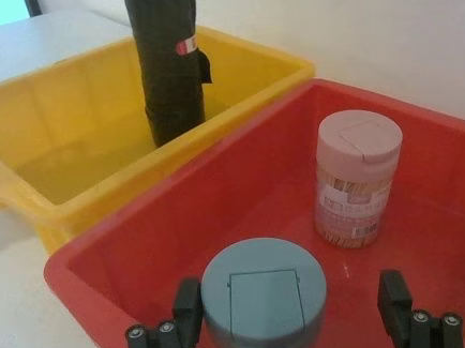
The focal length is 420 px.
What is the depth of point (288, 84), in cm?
32.2
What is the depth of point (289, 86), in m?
0.320
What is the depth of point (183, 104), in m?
0.334
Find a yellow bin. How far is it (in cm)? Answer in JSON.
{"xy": [54, 140], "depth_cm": 36.4}
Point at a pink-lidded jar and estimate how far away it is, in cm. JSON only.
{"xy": [358, 142], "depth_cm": 24.0}
